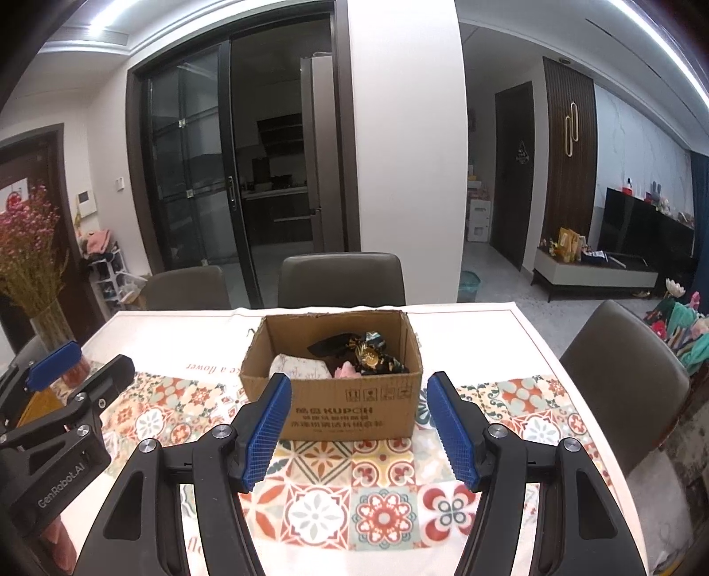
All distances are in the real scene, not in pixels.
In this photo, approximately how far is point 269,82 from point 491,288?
3.54 m

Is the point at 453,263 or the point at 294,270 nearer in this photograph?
the point at 294,270

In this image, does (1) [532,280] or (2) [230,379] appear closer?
(2) [230,379]

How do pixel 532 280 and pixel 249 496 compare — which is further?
pixel 532 280

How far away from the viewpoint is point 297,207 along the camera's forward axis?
3.22 metres

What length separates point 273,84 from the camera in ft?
8.18

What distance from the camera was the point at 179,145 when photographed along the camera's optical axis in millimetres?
1251

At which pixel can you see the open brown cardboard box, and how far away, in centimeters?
(355,410), 33.7 centimeters

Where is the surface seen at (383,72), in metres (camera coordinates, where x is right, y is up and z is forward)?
(0.123, 1.163, 0.992)

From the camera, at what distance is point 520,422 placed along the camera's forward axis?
378 millimetres

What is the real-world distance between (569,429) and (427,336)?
37.6 centimetres

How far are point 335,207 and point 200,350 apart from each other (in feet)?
3.96

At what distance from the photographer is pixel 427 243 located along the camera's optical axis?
1466 mm

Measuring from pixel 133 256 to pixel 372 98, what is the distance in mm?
1943

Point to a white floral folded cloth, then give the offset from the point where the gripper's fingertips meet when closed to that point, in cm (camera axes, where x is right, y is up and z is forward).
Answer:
(299,368), offset (-9.2, -6.0, 27.7)

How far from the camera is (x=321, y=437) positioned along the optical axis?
377mm

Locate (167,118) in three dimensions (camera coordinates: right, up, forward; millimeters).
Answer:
(-1262, 1230, 1140)

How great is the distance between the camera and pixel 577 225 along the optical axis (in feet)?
6.49

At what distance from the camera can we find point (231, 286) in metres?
1.80
